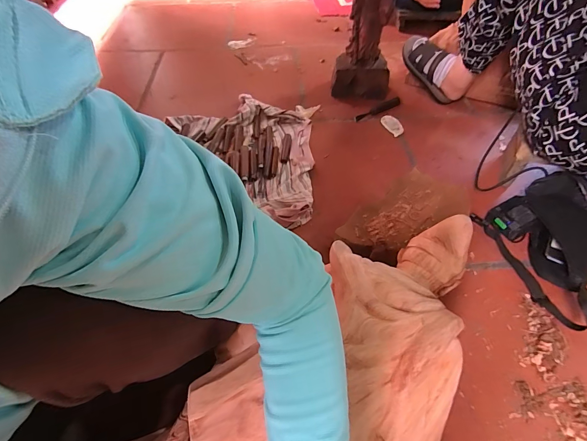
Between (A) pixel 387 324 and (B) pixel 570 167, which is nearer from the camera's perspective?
(A) pixel 387 324

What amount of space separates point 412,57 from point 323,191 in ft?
2.035

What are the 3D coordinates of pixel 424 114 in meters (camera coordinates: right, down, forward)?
(0.415, -0.336, 1.020)

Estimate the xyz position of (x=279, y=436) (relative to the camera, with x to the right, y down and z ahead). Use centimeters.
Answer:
(-1.0, 14.1, 20.7)

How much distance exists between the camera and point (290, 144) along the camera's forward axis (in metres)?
0.878

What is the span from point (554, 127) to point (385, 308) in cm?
54.6

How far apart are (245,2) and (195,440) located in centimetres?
208.1

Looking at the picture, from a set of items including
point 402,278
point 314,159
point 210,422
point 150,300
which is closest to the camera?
point 150,300

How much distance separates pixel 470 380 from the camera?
0.508 m

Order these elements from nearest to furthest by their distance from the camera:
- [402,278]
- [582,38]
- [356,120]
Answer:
[402,278] → [582,38] → [356,120]

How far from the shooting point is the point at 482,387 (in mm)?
502

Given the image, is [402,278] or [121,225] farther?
[402,278]

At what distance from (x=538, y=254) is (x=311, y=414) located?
0.660 m

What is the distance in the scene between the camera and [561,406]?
0.491m

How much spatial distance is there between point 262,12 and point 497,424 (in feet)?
6.547

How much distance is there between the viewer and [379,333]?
0.344m

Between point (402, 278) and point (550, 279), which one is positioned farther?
point (550, 279)

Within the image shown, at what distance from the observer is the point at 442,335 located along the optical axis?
1.125 feet

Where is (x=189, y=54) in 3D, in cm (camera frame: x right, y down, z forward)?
(-45.2, -72.2, 138.0)

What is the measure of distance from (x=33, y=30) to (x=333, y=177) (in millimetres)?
740

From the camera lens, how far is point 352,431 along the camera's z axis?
30.4 cm

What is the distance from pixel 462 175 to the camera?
843mm

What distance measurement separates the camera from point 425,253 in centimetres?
47.4
